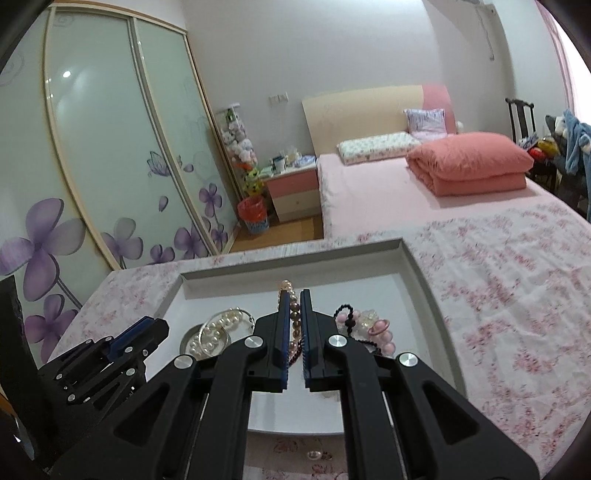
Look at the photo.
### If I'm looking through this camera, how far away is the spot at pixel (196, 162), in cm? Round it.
164 centimeters.

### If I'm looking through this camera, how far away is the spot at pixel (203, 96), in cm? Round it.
177 centimeters.

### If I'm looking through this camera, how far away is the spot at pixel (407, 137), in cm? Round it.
159 centimeters.

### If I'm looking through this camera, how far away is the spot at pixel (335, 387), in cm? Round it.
7 centimeters.

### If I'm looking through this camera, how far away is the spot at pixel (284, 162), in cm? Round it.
197 centimeters.

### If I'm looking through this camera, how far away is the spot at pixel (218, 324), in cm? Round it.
24 centimeters.

